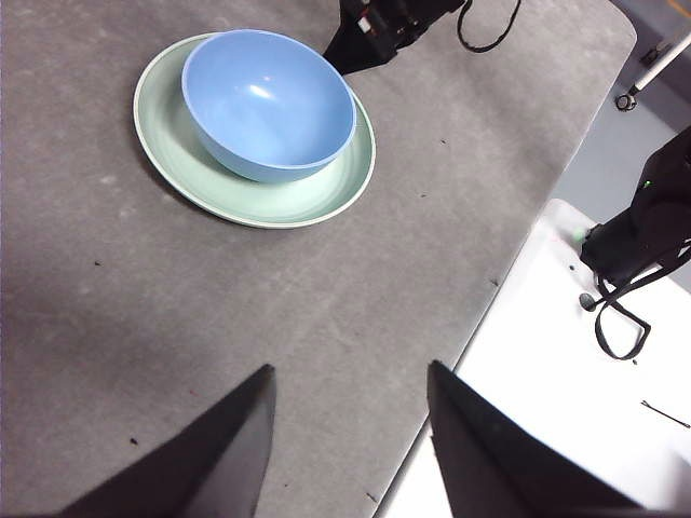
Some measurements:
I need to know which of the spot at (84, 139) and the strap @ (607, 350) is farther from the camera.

The strap @ (607, 350).

